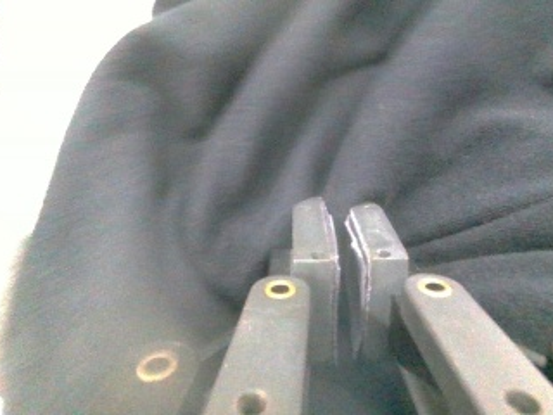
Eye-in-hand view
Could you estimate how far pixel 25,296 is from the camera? ~12.4 centimetres
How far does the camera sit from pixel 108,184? ~15.2 centimetres
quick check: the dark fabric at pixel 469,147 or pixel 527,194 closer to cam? pixel 527,194
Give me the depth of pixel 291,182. ~15.3 centimetres
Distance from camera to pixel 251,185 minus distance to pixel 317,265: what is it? ~7.8 centimetres
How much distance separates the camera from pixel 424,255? ~12.5 centimetres
